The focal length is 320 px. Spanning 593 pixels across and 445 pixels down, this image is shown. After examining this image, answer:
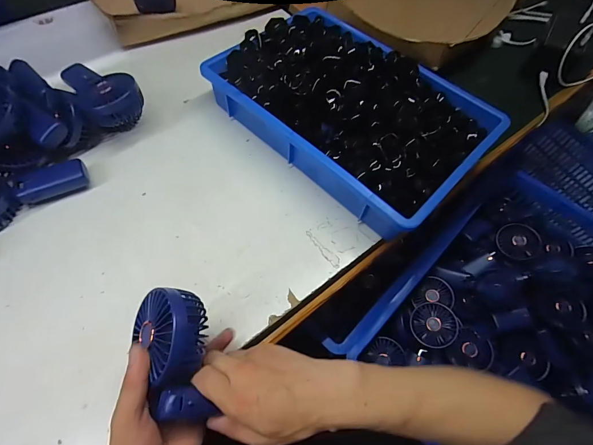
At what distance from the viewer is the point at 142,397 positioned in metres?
0.27

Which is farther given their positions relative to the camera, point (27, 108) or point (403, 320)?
point (403, 320)

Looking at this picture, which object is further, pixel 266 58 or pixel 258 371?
pixel 266 58

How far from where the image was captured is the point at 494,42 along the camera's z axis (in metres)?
0.80

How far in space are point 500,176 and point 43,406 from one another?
1.80 m

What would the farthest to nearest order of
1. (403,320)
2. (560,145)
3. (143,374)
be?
(560,145) → (403,320) → (143,374)

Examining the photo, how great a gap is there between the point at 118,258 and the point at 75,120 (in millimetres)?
225

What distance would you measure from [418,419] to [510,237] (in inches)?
24.57

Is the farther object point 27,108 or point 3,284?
point 27,108

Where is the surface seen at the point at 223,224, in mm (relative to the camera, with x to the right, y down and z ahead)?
(-109, 3, 483)

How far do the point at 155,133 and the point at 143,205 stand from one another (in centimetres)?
15.4

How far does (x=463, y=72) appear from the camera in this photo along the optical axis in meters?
0.81

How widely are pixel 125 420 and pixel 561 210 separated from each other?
0.98m

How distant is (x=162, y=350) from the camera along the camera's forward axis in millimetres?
277

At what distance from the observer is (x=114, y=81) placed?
49.2cm

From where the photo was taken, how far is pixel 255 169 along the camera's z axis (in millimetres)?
541

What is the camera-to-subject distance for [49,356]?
0.38 m

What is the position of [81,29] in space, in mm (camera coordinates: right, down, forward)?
(-480, -429, 720)

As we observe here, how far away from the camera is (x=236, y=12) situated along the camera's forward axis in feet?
2.37

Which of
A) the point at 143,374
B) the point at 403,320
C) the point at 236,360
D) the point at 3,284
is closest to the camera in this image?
the point at 143,374

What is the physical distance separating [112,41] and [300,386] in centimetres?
79.7

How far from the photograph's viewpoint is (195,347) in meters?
0.29

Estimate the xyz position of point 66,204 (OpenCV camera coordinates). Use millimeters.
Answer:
(-346, -27, 486)
